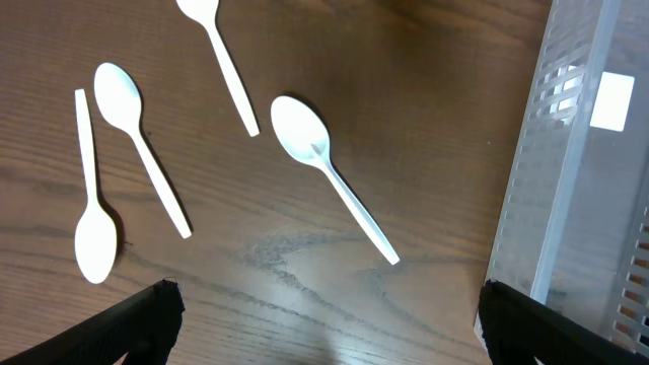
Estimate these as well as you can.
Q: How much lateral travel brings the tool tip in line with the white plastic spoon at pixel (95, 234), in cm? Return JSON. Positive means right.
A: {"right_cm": -19.9}
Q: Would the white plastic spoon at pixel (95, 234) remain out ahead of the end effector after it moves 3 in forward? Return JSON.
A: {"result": true}
